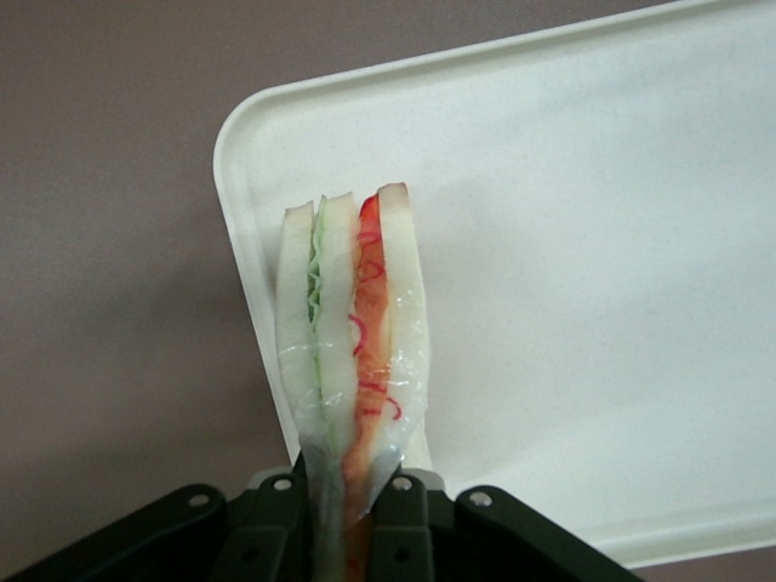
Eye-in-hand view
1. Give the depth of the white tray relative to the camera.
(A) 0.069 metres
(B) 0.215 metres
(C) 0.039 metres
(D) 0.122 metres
B
